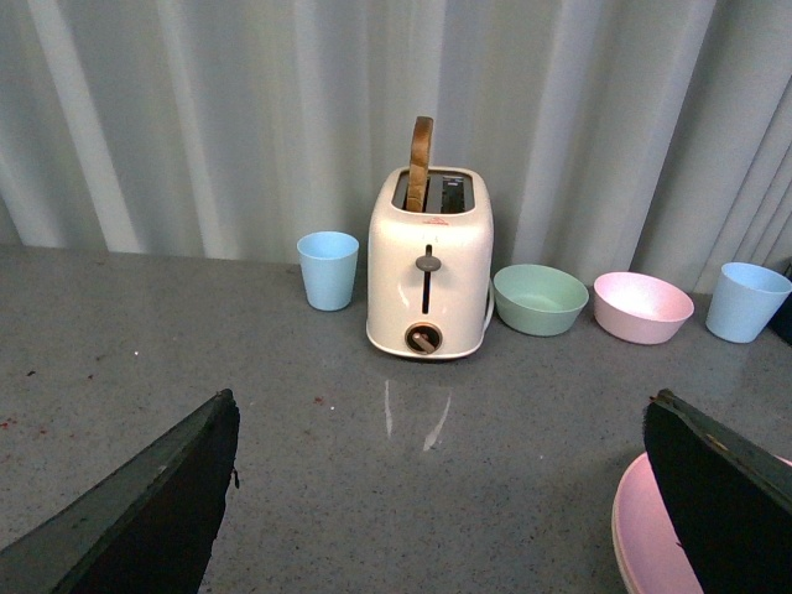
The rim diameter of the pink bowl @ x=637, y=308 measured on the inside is 11.1 centimetres.
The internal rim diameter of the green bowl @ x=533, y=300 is 12.1 centimetres.
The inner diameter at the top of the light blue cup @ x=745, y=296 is 7.1 centimetres.
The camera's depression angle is 30 deg.
